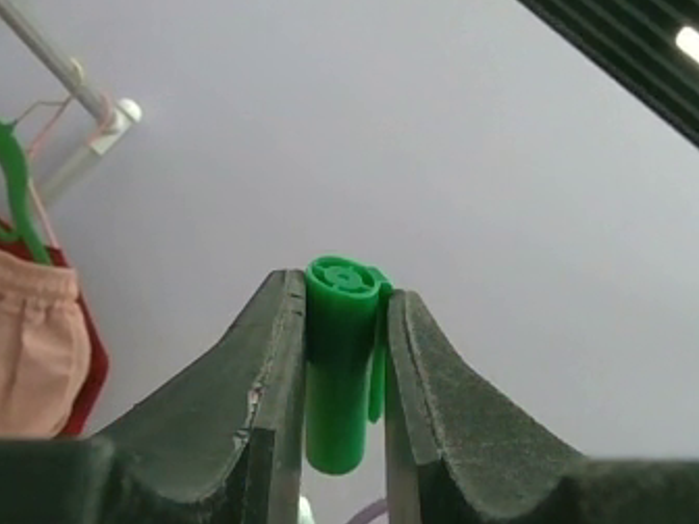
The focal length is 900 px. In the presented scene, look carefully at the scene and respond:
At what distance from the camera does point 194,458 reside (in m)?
0.08

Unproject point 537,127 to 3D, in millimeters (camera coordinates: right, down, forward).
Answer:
(193, -139, 917)

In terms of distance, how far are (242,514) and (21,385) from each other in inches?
29.37

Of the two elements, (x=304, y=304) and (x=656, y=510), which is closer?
(x=656, y=510)

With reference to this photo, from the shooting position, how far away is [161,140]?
0.94 metres

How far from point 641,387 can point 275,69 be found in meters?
0.49

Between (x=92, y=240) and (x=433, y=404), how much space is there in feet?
2.91

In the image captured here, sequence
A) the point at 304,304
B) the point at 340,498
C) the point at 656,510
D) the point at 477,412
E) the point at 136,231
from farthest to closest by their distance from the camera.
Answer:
1. the point at 136,231
2. the point at 340,498
3. the point at 304,304
4. the point at 477,412
5. the point at 656,510

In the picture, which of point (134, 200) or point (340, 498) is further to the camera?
point (134, 200)

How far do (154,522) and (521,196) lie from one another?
0.89 meters

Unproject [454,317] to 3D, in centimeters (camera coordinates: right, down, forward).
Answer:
(10.3, 5.3, 89.5)

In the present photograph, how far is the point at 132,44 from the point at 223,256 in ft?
0.85

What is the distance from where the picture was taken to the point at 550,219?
90.1 centimetres

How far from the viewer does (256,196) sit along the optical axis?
3.044 feet

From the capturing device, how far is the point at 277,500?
3.49 inches

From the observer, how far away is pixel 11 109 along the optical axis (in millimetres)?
959

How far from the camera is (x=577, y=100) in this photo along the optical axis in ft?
3.02

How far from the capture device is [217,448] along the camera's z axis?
3.10 inches

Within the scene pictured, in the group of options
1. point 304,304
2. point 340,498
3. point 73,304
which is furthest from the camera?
point 340,498

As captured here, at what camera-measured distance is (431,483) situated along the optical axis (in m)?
0.07

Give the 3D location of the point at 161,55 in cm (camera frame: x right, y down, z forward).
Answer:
(-20.4, -22.5, 96.0)

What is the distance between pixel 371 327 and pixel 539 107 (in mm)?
828

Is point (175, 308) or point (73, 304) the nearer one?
point (73, 304)
